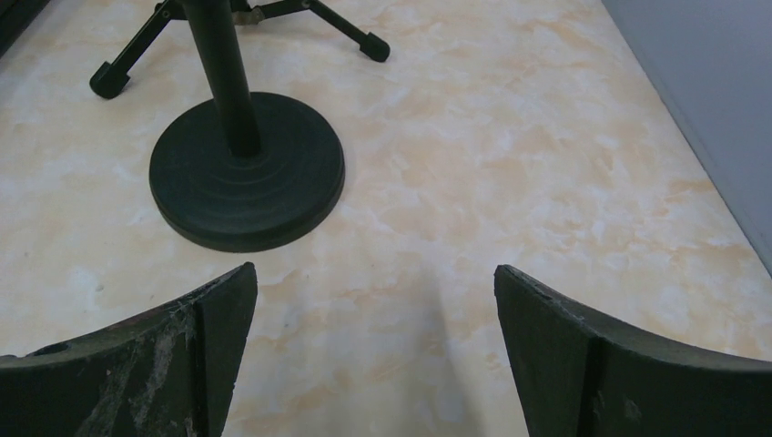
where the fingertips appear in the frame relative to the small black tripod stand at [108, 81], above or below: below
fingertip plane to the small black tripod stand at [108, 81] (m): 0.150
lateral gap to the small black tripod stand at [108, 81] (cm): left 17.4
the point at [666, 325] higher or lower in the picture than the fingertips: lower
